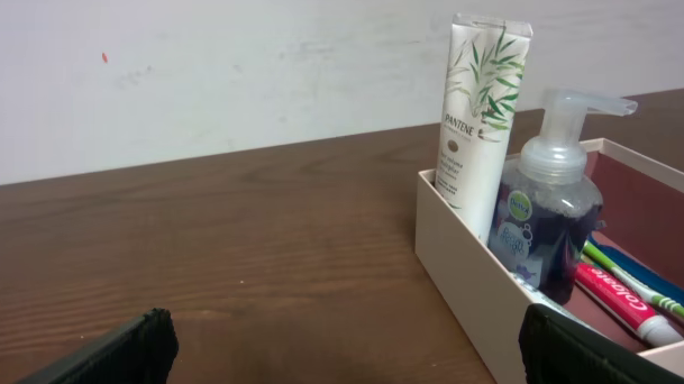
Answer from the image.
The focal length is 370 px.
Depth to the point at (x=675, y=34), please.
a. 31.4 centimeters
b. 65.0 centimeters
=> b
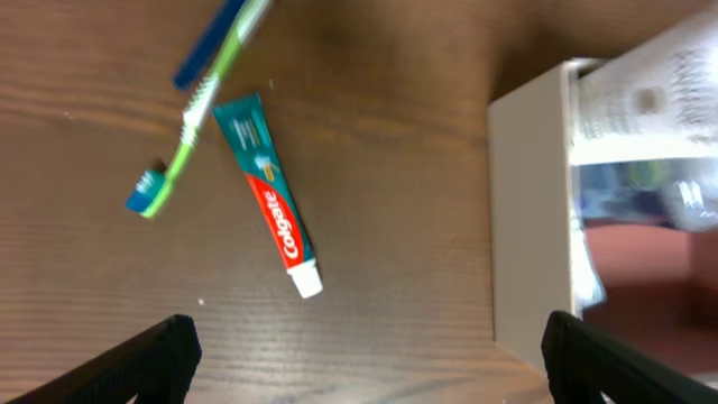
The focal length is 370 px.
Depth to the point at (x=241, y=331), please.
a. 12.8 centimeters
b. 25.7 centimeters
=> b
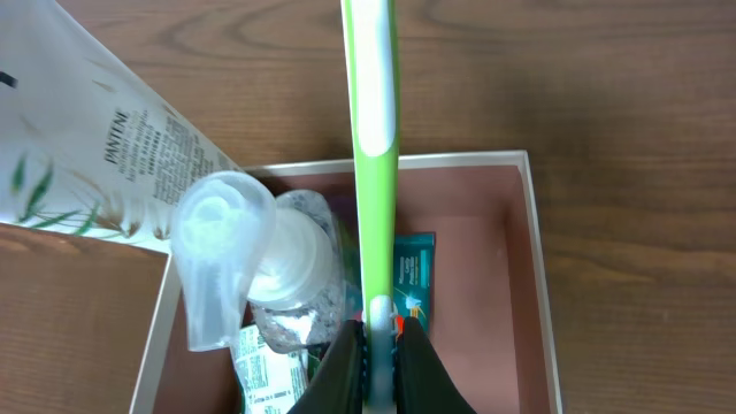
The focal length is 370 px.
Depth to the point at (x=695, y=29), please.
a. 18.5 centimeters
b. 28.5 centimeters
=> b
